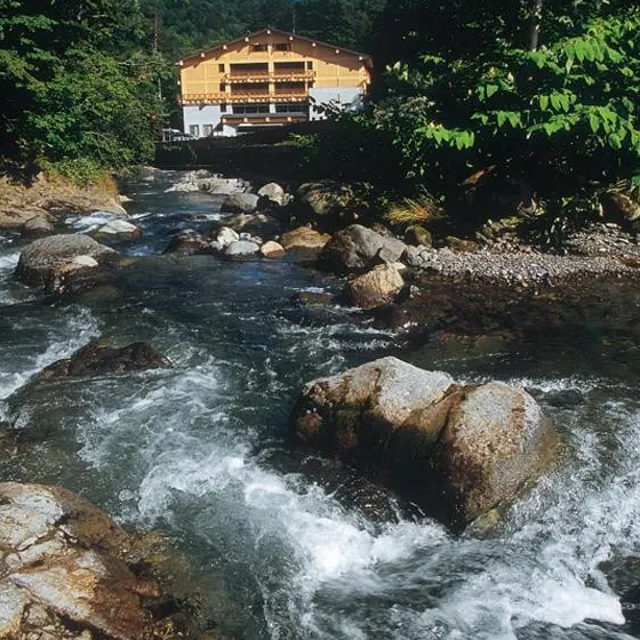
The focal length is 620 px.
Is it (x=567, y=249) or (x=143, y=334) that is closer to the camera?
(x=143, y=334)

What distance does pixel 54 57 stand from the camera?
19796mm

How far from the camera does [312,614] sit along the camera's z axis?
16.8ft

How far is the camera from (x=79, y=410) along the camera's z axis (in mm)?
8099

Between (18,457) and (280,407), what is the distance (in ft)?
10.6

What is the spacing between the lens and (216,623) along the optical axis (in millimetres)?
4904

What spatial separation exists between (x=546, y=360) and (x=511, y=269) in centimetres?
435

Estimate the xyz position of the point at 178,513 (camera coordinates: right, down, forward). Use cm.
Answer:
(-141, 194, 620)

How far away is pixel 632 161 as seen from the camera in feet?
49.3

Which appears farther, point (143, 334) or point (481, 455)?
point (143, 334)

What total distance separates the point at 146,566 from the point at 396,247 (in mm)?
10536

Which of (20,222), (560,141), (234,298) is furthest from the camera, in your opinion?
(20,222)

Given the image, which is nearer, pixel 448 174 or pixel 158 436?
pixel 158 436

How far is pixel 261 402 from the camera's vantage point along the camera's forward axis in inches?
337

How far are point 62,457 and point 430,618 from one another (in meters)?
4.45

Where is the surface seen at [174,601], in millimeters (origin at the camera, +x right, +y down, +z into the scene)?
(-1177, 2273, 5012)

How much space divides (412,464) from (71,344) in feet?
21.4

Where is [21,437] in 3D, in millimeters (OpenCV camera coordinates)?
(-3604, 1412, 7442)

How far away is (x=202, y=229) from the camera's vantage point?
64.1 feet

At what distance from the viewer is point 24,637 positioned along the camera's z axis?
4.02 m

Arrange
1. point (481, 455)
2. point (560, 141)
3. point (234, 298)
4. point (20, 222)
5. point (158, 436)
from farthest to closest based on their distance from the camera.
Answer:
1. point (20, 222)
2. point (560, 141)
3. point (234, 298)
4. point (158, 436)
5. point (481, 455)

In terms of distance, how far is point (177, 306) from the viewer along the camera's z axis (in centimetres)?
1222

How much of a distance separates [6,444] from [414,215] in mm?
12086
